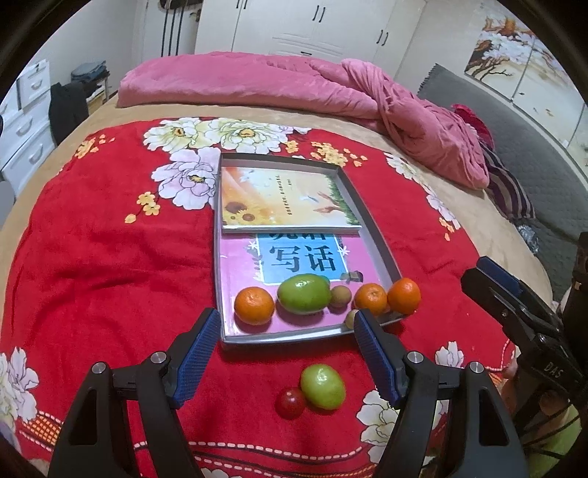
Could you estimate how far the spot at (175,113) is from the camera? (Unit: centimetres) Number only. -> 47.5
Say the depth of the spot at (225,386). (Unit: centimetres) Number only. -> 17.6
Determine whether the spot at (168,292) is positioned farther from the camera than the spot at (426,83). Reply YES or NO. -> NO.
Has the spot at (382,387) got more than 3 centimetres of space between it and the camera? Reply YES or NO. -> YES.
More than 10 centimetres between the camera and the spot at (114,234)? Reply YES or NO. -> YES.
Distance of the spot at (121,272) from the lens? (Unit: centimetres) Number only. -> 21.2
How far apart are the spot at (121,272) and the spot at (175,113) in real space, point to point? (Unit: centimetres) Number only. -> 49.3
